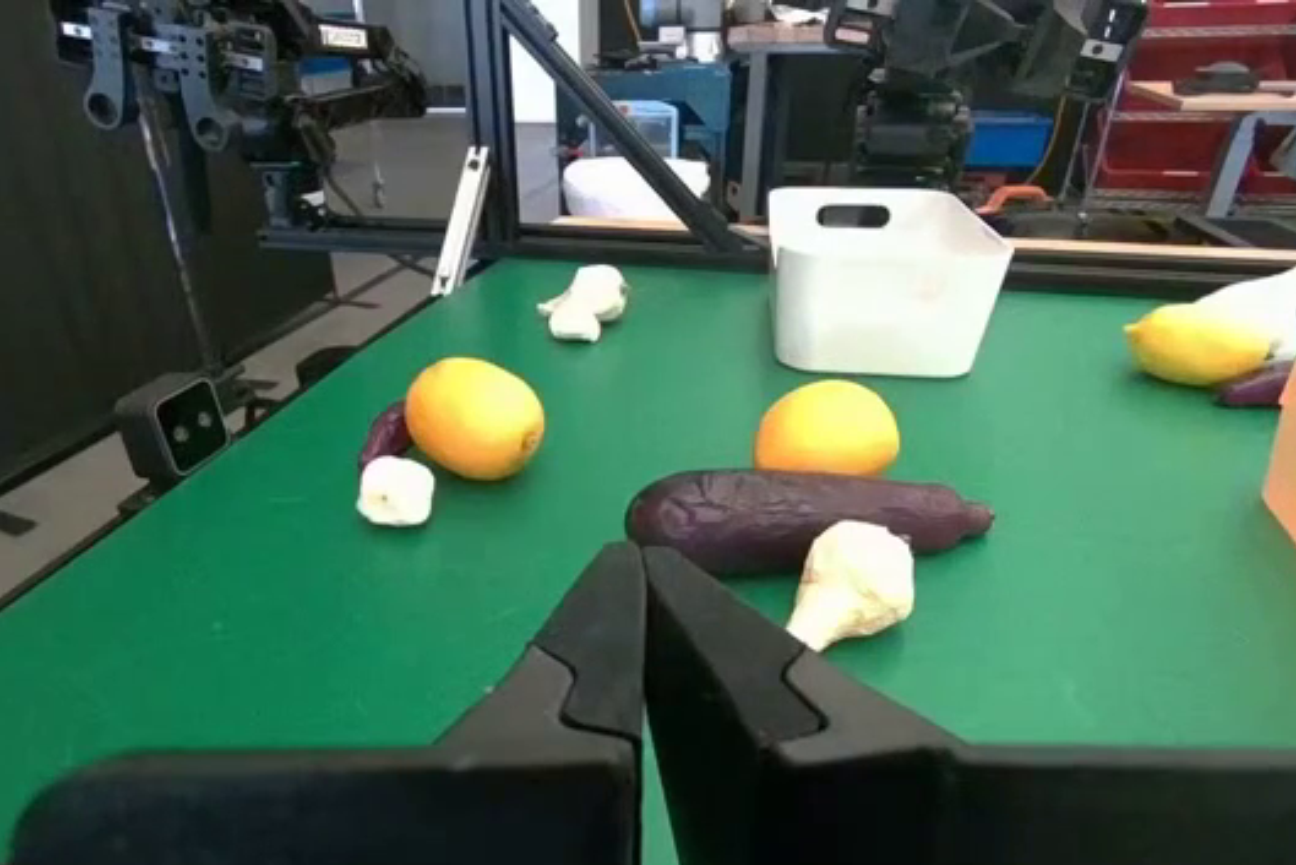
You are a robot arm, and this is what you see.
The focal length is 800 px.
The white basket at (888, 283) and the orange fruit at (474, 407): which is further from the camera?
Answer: The white basket is deeper.
